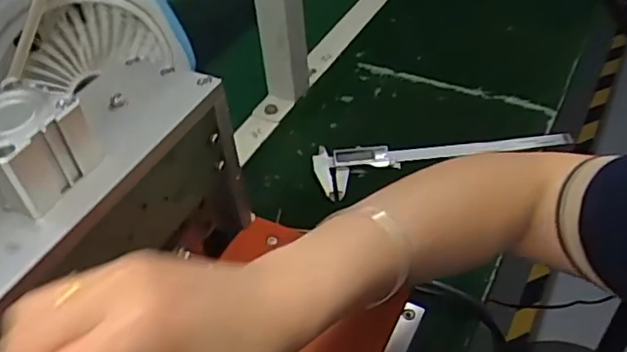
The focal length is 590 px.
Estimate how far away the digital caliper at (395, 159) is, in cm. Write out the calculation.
Edges: (311, 156), (572, 142)
Physical size: about 28.7 cm
Size in pixels = sqrt((572 - 311)^2 + (156 - 142)^2) = 261 px
Depth = focal length * physical size / size in pixels = 590 * 28.7 / 261 = 64.9 cm
